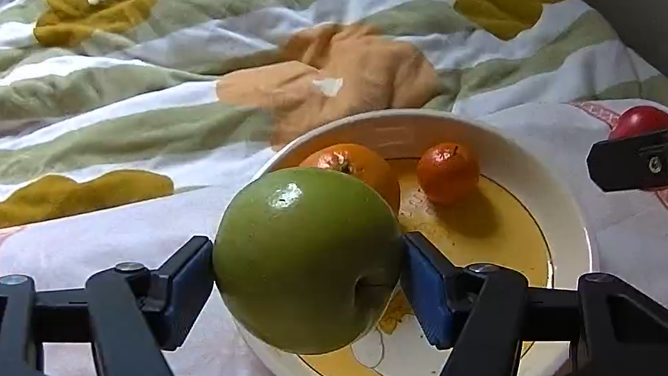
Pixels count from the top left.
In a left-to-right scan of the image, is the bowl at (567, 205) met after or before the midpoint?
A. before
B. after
B
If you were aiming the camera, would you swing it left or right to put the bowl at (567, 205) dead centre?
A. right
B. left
A
